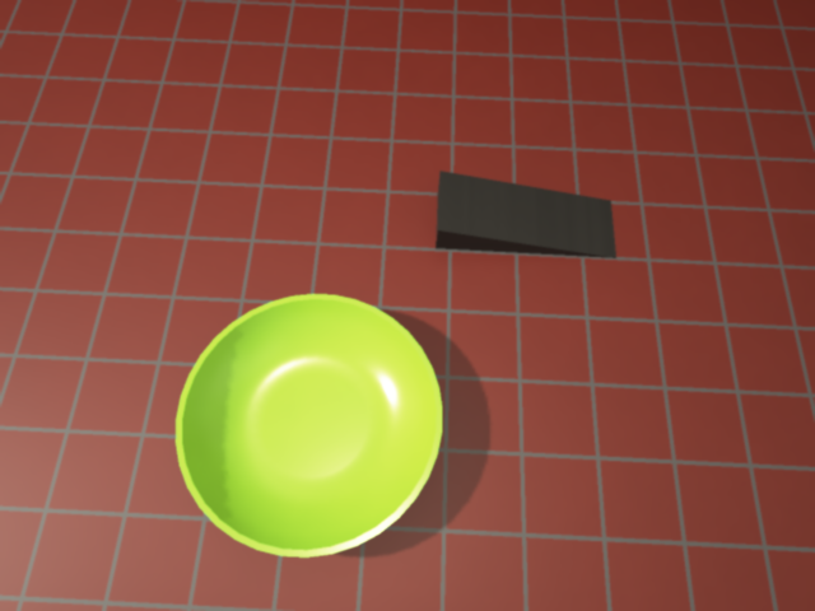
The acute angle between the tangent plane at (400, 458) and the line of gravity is 55 degrees.
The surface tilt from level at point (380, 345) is 41 degrees.
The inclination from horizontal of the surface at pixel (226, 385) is 38 degrees.
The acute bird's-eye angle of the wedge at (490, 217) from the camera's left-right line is 3 degrees.
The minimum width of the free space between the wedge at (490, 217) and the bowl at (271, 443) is 6.6cm.
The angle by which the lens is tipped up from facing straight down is 24 degrees.
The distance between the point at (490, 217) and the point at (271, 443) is 19.3cm.
